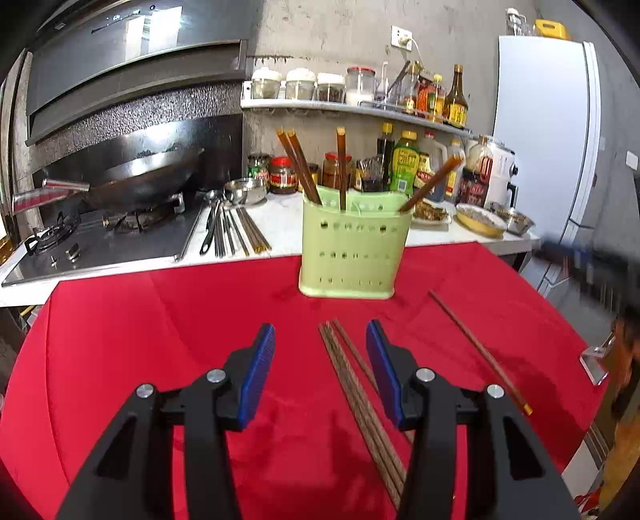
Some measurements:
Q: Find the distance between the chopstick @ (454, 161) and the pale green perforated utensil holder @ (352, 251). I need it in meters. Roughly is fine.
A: 0.17 m
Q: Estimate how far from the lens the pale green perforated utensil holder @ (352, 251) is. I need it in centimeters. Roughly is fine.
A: 31 cm
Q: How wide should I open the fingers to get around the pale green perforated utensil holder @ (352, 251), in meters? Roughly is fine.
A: 0.13 m
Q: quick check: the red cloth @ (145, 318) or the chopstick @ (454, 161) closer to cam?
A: The chopstick
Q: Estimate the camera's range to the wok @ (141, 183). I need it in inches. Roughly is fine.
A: 14 in
